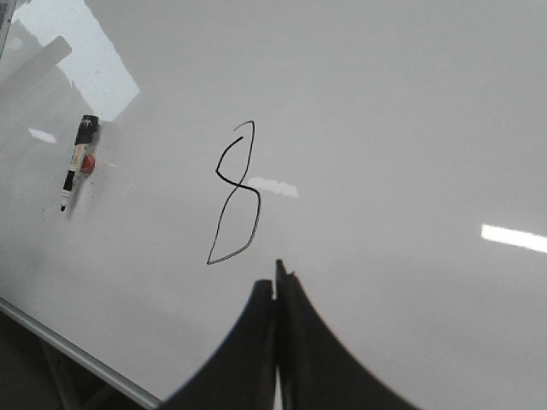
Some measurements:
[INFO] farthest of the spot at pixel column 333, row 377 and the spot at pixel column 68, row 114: spot at pixel column 68, row 114
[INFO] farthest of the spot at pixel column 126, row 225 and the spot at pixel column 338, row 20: spot at pixel column 126, row 225
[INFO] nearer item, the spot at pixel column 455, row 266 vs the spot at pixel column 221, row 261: spot at pixel column 455, row 266
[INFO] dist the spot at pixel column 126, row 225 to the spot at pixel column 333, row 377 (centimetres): 51.8
